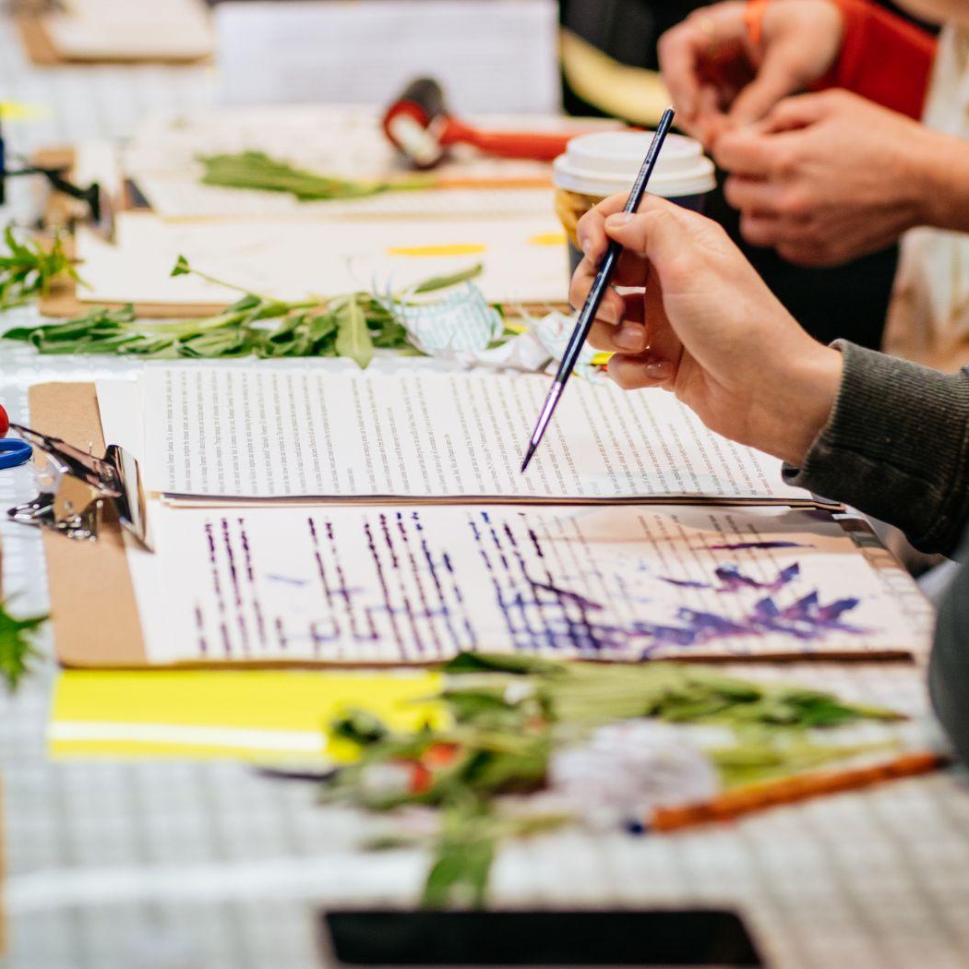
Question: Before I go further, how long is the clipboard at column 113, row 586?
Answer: About 33.0 centimetres.

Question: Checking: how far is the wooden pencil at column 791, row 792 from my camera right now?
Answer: About 103.9 centimetres.

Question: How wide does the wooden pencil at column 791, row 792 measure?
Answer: About 0.8 centimetres.

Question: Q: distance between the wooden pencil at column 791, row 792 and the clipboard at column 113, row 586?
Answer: About 28.2 centimetres.

